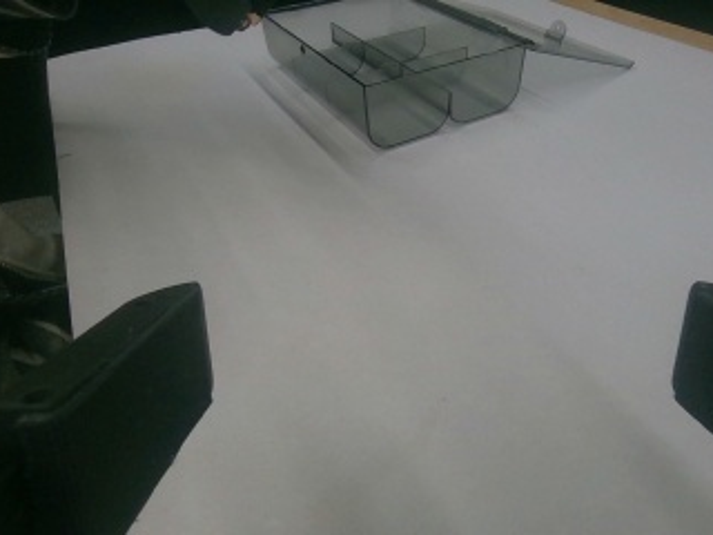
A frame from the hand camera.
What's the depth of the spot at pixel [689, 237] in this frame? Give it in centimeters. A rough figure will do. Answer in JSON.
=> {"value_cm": 23}
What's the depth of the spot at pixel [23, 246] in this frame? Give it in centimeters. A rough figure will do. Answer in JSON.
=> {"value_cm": 29}
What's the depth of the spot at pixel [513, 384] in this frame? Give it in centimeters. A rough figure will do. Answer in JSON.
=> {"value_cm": 18}
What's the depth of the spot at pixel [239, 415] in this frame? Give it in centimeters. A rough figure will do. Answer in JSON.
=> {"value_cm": 18}
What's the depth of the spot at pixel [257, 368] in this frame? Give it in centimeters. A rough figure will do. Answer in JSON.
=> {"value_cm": 19}
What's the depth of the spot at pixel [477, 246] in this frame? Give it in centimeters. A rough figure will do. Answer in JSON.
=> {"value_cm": 23}
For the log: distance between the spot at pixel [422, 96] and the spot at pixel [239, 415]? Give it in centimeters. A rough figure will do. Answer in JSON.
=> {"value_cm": 21}
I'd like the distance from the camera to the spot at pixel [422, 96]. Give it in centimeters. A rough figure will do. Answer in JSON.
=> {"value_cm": 30}
